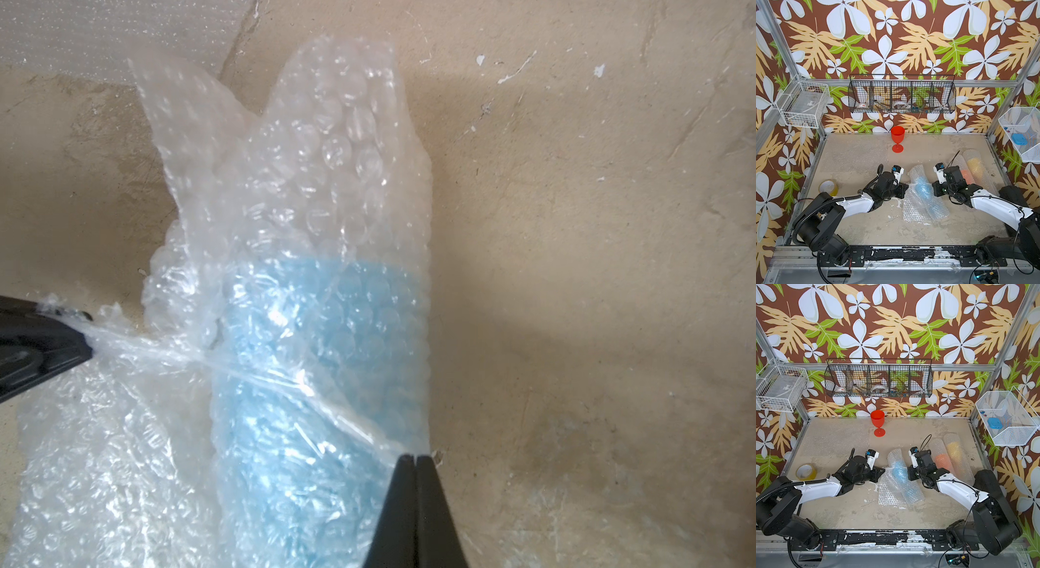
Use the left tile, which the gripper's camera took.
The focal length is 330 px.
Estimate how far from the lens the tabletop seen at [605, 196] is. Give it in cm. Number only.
16.6

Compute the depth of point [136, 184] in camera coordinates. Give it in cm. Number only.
27.3

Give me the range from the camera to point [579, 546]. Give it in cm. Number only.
13.6

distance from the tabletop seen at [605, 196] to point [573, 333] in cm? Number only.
7.2

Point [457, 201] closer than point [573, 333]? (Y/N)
N

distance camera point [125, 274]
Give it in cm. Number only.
25.4

